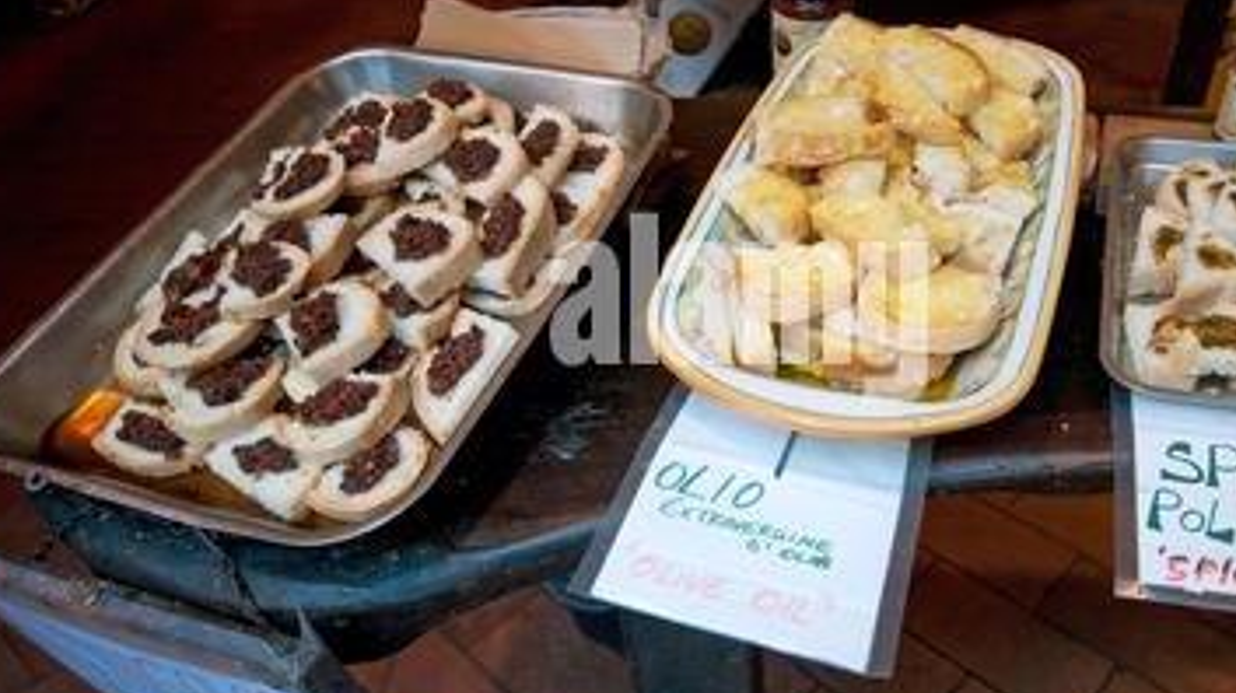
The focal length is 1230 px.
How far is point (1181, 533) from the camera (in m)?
0.758
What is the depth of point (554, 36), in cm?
119.5
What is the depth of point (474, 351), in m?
0.901
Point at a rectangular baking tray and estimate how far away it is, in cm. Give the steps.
Location: (975, 369)
Endpoints: (674, 372), (1069, 229)
Size in pixels = √((1069 − 674)² + (372 − 229)²) = 420 px
Real size ≈ 27.3 cm
Distance = focal length × real size / size in pixels = 1230 × 27.3 / 420 = 80.0 cm
